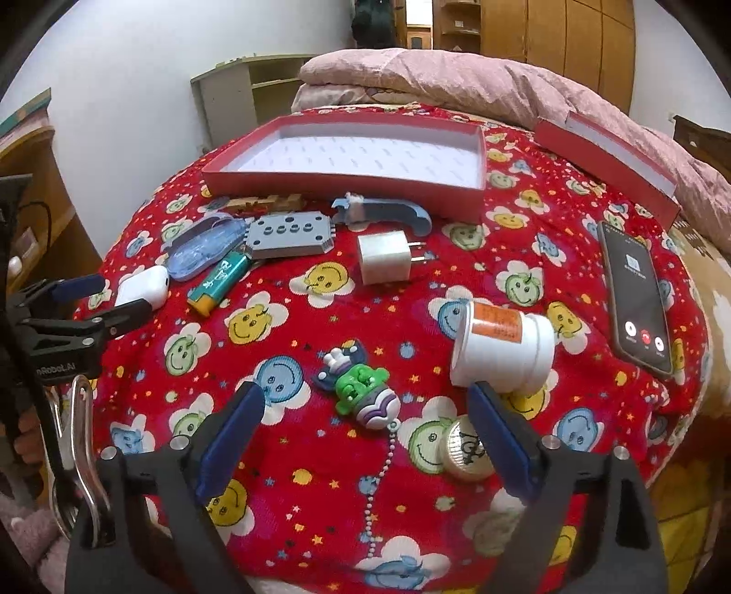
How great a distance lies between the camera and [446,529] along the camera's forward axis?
90mm

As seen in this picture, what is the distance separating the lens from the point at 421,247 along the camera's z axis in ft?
0.627

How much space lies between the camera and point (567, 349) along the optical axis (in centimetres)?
12.9

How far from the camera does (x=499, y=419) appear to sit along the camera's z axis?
8.1 cm

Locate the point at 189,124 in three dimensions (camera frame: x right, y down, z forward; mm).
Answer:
(-950, -982, 1059)

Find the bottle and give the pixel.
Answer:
(503, 350)

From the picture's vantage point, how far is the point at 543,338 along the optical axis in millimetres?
105

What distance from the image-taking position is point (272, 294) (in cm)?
17.3

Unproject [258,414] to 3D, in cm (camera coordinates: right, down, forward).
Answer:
(-4.4, 4.5, 10.5)

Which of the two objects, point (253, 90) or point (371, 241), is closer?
point (371, 241)

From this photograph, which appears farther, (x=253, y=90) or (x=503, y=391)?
(x=253, y=90)

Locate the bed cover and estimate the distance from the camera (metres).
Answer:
[366, 320], 0.159 metres

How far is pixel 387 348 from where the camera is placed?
14.9 cm

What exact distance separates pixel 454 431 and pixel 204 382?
0.134 metres

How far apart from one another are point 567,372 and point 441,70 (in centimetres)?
86.3

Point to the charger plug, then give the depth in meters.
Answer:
(384, 258), 0.156 meters

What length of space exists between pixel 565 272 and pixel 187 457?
0.768 ft

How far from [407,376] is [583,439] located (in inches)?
4.00

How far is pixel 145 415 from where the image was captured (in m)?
0.123

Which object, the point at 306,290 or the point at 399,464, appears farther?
the point at 306,290

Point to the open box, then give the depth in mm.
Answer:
(347, 183), 202 mm
